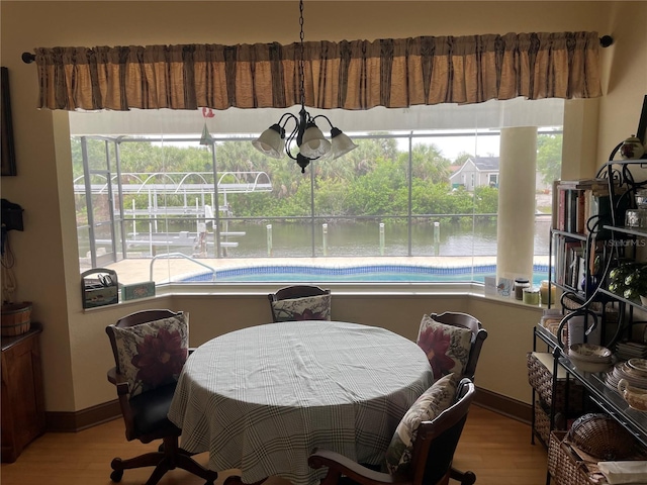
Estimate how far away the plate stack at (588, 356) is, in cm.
208.4
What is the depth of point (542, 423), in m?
2.594
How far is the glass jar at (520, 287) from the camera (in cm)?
300.4
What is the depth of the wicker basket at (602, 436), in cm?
192.7
